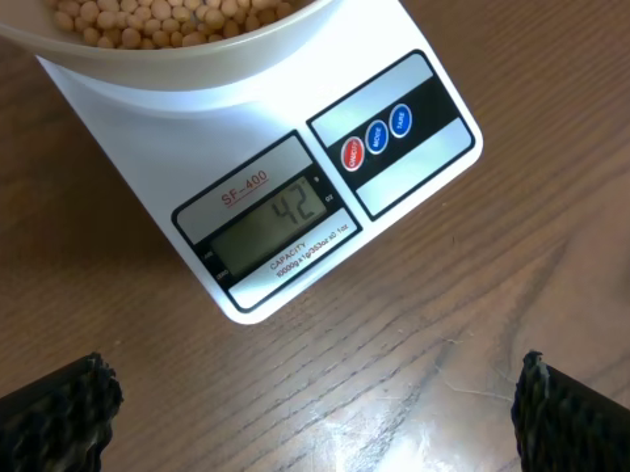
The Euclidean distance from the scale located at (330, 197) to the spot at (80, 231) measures 11.6 cm.
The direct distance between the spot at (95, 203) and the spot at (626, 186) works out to 28.3 cm.
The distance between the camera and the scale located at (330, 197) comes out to 19.9 cm.
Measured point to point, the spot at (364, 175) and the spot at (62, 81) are 13.8 cm apart.
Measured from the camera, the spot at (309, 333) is 20.7 cm away.
